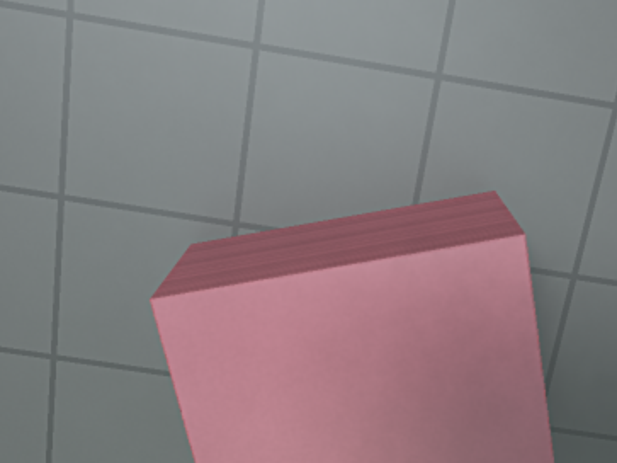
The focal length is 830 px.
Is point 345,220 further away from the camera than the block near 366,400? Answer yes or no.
yes

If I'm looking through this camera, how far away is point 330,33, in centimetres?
That's 14.7 cm.

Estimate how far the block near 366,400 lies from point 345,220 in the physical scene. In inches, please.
Somewhere around 1.4 in.

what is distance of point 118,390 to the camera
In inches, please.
I'd say 6.6 in.

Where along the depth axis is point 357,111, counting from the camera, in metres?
0.150 m.

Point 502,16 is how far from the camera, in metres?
Somewhere near 0.144 m.

